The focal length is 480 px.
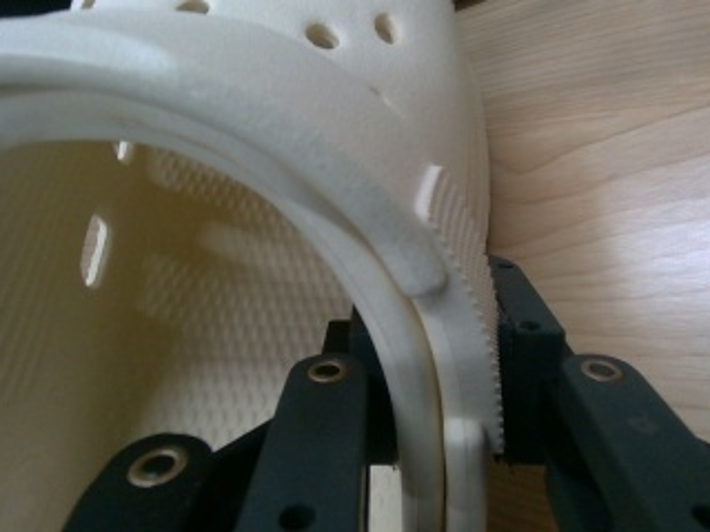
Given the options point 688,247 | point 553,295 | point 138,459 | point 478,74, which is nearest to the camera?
point 138,459

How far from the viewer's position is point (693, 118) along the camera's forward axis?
0.391ft

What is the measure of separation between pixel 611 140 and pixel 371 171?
102 millimetres

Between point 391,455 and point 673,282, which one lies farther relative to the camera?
point 673,282

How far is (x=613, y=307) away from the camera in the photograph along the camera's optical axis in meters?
0.122

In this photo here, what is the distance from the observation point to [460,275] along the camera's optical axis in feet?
0.226

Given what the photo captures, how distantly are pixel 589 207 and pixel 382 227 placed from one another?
93mm

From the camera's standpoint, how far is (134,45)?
0.064 m

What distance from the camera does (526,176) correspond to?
15.0 cm

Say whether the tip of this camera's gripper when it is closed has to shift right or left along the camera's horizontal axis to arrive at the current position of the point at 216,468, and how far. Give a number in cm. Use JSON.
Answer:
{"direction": "left", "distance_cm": 3.5}

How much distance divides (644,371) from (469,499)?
0.066 m

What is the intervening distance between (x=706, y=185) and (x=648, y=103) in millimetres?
30

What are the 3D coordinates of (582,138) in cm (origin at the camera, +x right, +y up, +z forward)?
(6.9, 3.8, 14.0)

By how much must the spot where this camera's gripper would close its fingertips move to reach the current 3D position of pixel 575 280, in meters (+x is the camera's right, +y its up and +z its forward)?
(0.045, 0.004, 0.020)

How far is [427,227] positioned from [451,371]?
23 mm

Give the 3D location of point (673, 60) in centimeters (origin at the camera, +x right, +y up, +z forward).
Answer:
(8.8, 5.7, 12.6)

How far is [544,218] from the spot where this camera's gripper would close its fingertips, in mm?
55

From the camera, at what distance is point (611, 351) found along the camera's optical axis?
0.393 feet

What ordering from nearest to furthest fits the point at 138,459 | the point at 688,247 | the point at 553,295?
1. the point at 138,459
2. the point at 688,247
3. the point at 553,295

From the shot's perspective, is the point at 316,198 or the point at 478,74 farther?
the point at 478,74

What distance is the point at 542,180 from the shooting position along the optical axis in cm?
14.6

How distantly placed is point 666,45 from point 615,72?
0.014 meters

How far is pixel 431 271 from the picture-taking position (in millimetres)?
68

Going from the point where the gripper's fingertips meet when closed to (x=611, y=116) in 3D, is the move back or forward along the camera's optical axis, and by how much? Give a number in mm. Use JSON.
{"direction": "forward", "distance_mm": 24}

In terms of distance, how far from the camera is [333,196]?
6.7 centimetres

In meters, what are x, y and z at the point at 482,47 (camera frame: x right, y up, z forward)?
(0.048, 0.082, 0.178)

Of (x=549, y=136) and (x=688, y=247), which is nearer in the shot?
(x=688, y=247)
